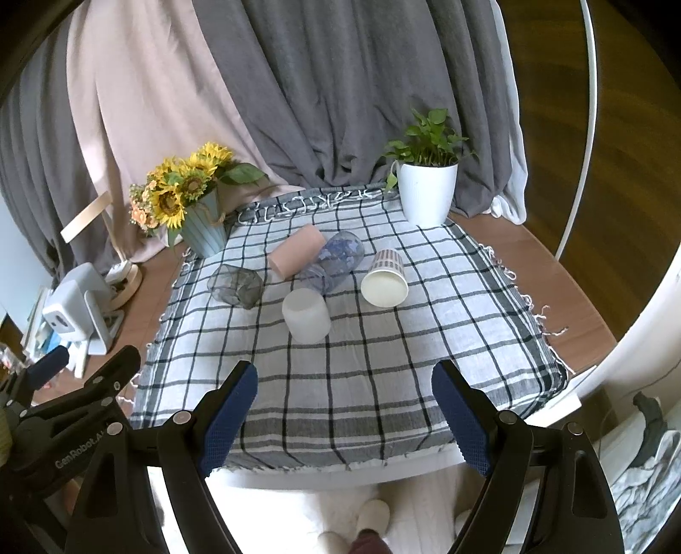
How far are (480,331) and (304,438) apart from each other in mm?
297

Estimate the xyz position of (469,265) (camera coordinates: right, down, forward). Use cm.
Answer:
(24.5, -5.3, 47.1)

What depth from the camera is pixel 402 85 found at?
1.523ft

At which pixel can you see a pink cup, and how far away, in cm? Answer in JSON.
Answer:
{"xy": [296, 252], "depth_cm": 48.5}

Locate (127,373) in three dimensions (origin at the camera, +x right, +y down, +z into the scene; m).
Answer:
(-0.129, 0.048, 0.111)

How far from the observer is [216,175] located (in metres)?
0.539

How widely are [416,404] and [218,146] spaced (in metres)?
0.651

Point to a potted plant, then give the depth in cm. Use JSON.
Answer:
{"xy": [427, 183], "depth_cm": 49.3}

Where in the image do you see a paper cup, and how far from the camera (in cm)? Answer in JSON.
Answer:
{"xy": [385, 279], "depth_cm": 40.5}

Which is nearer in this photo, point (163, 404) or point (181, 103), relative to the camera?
point (163, 404)

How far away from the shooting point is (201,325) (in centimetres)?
45.0

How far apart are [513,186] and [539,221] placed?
11.3 cm

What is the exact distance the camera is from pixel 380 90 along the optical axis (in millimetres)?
516

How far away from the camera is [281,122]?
0.523 m

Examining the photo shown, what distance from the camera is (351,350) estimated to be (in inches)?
14.89

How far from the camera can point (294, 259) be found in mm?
484

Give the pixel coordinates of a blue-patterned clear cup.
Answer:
[336,261]

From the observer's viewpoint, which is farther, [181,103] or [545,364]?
[181,103]

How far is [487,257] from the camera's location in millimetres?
472

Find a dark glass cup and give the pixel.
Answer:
(236, 284)

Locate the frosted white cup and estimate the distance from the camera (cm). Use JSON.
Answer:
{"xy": [305, 314], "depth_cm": 36.4}

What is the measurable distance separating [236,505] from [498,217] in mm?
1385

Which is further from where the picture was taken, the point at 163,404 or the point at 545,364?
the point at 163,404
